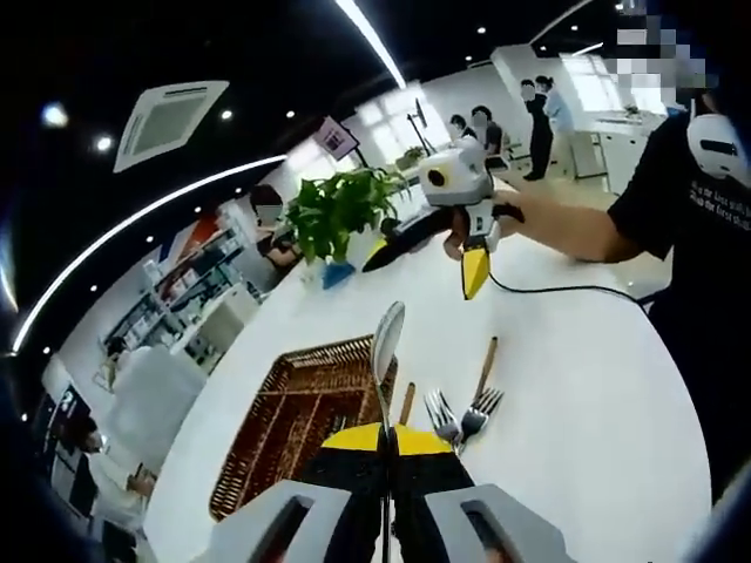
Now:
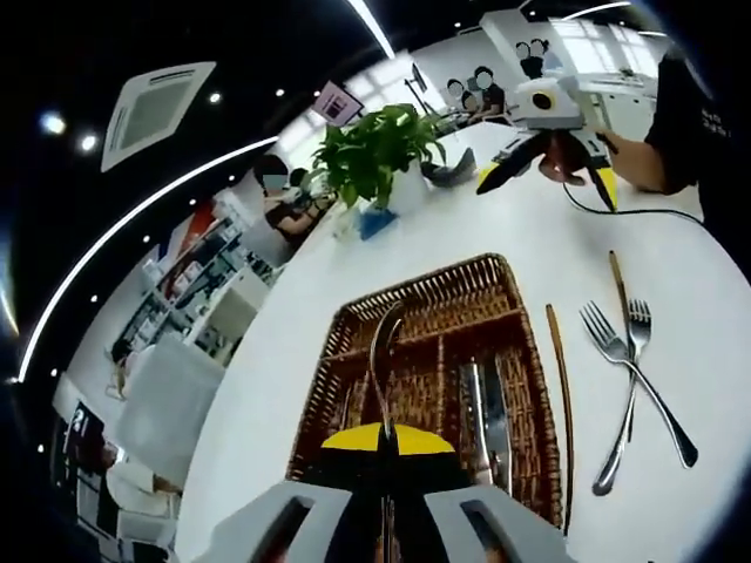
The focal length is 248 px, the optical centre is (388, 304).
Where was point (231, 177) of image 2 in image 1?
[238, 190]
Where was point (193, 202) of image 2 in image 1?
[198, 210]
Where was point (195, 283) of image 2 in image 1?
[192, 289]
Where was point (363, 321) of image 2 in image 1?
[295, 368]
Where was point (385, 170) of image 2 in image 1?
[341, 232]
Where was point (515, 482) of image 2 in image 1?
hidden
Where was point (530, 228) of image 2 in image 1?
[439, 304]
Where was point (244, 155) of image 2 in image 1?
[252, 170]
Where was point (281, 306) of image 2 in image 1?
[254, 337]
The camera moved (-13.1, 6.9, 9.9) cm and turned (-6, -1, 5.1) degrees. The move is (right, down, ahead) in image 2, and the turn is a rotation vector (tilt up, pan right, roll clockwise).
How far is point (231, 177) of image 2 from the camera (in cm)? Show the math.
Match in image 1: (238, 190)
Lens distortion: too large to triangulate
Depth by eye ~ 399.3 cm
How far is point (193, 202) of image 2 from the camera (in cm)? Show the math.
Match in image 1: (198, 210)
Lens distortion: too large to triangulate
Depth by eye ~ 333.8 cm
